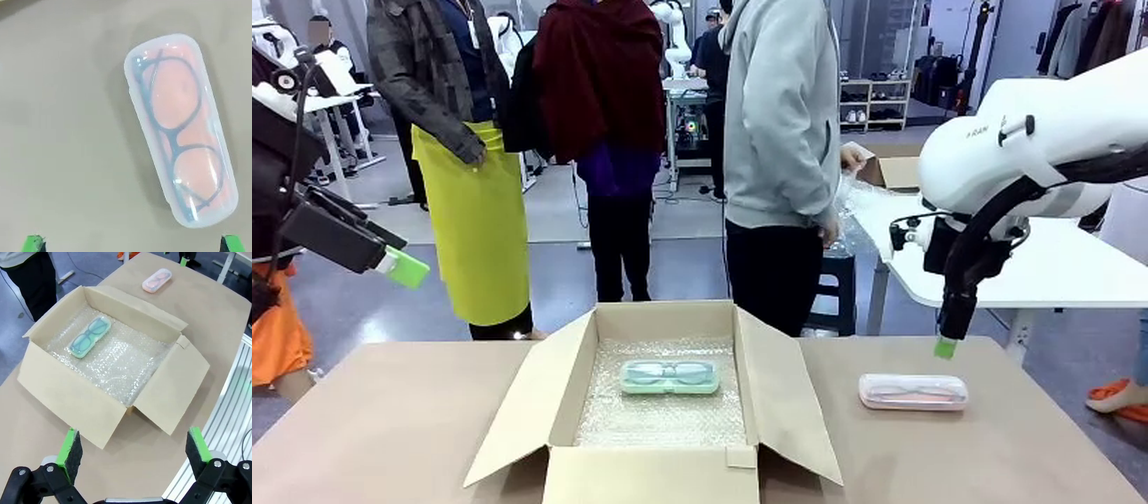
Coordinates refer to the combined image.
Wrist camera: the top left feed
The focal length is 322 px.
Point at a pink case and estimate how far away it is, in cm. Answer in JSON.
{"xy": [181, 130], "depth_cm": 27.0}
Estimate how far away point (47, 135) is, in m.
0.27
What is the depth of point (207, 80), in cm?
25.5
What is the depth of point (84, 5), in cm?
23.3
